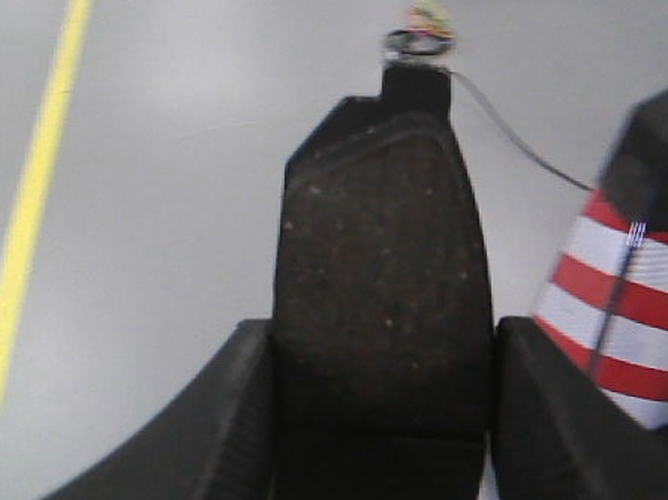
What distance separates the spot at 304,264 from the camera in metres? 0.12 m
How far into the scene is the spot at 213,86, counting from the camera in metres? 2.07 m
In this picture, how far from the camera is the spot at 459,42 in metres? 2.21 m
